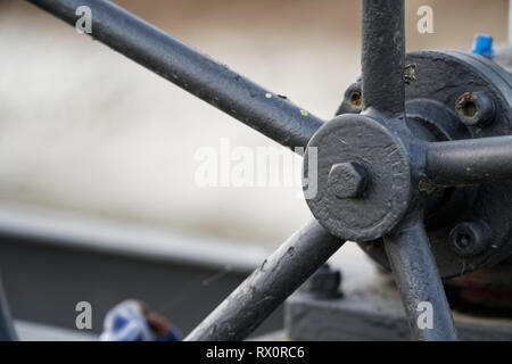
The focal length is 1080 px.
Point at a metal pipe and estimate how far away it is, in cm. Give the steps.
Position in the image: (269, 286)
Endpoints: (189, 340), (329, 233)
Apparent size = √((329 − 189)² + (340 − 233)²) = 176 px
Real size ≈ 9.9 cm
Depth = focal length × real size / apparent size = 1080 × 9.9 / 176 = 60.8 cm
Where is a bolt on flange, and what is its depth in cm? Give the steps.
Position in the image: (470, 238)
Endpoints: (449, 245), (490, 231)
Apparent size = √((490 − 449)² + (245 − 231)²) = 43 px
Real size ≈ 2.5 cm
Depth = focal length × real size / apparent size = 1080 × 2.5 / 43 = 62.8 cm
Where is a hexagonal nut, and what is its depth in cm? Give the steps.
Position in the image: (347, 180)
Endpoints: (329, 179), (366, 181)
Apparent size = √((366 − 329)² + (181 − 179)²) = 37 px
Real size ≈ 1.9 cm
Depth = focal length × real size / apparent size = 1080 × 1.9 / 37 = 55.5 cm
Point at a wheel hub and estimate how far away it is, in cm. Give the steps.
Position in the image: (360, 178)
Endpoints: (353, 114), (365, 240)
Apparent size = √((365 − 353)² + (240 − 114)²) = 127 px
Real size ≈ 6.6 cm
Depth = focal length × real size / apparent size = 1080 × 6.6 / 127 = 56.1 cm
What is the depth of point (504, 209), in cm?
60.9
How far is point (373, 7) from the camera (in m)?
0.555
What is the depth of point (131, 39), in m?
0.636
